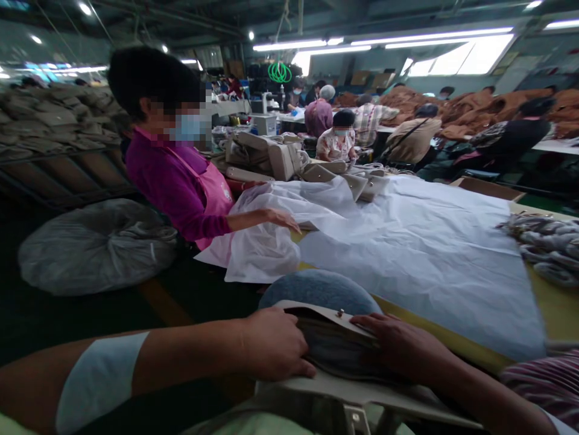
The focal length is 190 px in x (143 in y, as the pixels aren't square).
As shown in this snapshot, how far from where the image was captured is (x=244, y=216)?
1.791ft

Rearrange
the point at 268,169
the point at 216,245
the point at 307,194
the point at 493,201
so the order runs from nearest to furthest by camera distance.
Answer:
the point at 216,245 < the point at 307,194 < the point at 268,169 < the point at 493,201

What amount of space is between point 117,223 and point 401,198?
7.340 feet

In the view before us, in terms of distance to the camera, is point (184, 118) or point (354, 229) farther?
point (354, 229)

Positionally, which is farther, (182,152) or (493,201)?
(493,201)

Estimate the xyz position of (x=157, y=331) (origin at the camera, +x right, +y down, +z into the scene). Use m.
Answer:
(-0.144, 0.164, 0.197)

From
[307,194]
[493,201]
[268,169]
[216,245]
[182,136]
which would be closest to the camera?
[182,136]

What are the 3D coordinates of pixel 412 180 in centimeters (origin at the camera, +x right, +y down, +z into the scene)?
(80.0, -31.7, 128.8)

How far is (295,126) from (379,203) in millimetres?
3425

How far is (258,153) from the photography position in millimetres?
1044

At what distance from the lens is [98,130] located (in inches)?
65.80

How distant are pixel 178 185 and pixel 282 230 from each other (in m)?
0.379

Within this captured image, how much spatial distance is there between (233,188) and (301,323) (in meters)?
0.754

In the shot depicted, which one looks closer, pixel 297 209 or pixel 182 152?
pixel 182 152

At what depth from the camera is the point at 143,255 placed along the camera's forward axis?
1370 millimetres

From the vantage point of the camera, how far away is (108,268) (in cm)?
132.0

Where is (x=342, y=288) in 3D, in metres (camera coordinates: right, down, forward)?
(0.132, 0.236, 0.485)

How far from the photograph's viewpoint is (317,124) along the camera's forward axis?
2459mm

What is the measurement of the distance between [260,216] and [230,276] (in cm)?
30.6

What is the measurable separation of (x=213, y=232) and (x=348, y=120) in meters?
1.738

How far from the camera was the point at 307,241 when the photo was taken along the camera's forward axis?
31.65 inches

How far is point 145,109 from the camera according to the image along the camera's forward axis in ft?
1.456

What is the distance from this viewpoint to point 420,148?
216.4 centimetres
